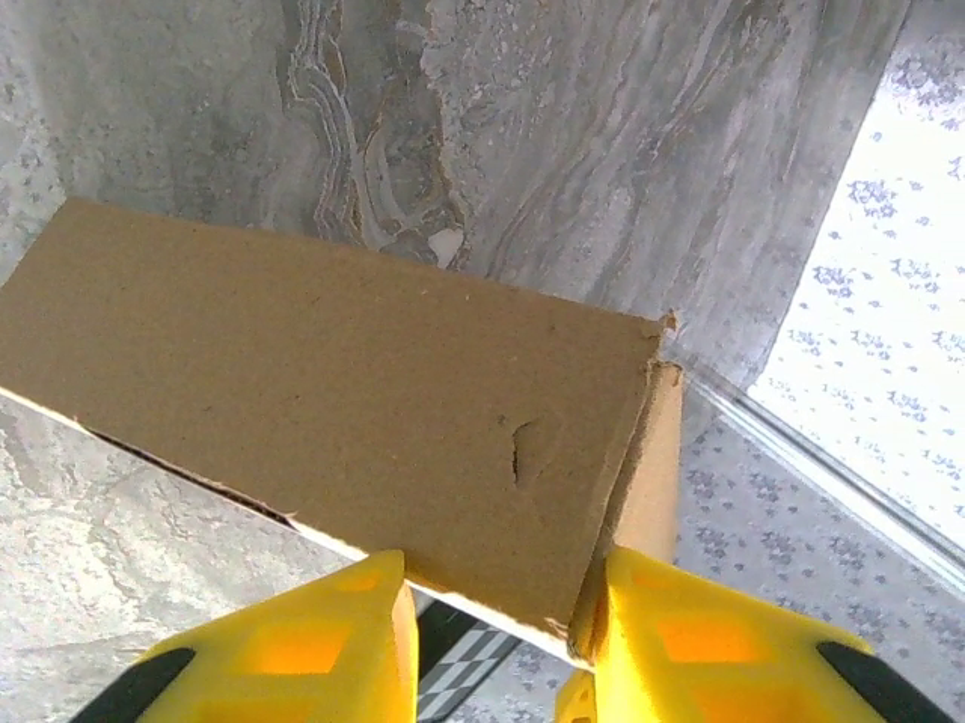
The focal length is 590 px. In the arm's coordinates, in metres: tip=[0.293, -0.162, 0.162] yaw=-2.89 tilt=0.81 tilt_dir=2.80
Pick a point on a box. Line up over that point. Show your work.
Box: at (332, 377)
Going straight down, the gripper lands at: (498, 584)
Gap right in the image ≈ 0.000 m
Gap up in the image ≈ 0.008 m
Image right, in the arm's axes = (cos(yaw), sin(yaw)) = (cos(-2.89), sin(-2.89)) = (-0.969, -0.249)
Image up, in the arm's axes = (-sin(yaw), cos(yaw)) = (0.249, -0.969)
Move = gap right · image right + gap up · image up = 0.000 · (-0.969, -0.249) + 0.008 · (0.249, -0.969) = (0.002, -0.008) m
Goal = tip + move = (0.293, -0.162) + (0.002, -0.008) = (0.295, -0.170) m
Length of the move = √(0.002² + (-0.008)²) = 0.008 m
Lined up before the move (within 0.02 m)? 0.008 < 0.02, so yes
